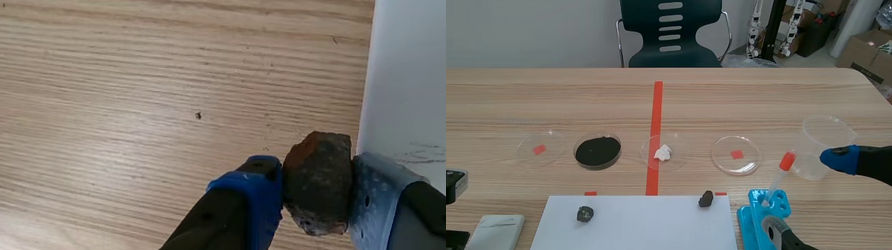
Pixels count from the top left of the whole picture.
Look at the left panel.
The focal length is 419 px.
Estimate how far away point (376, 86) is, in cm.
10.3
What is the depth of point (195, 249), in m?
0.09
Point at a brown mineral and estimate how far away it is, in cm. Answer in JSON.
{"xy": [319, 174], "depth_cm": 12.4}
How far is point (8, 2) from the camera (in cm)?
13.8
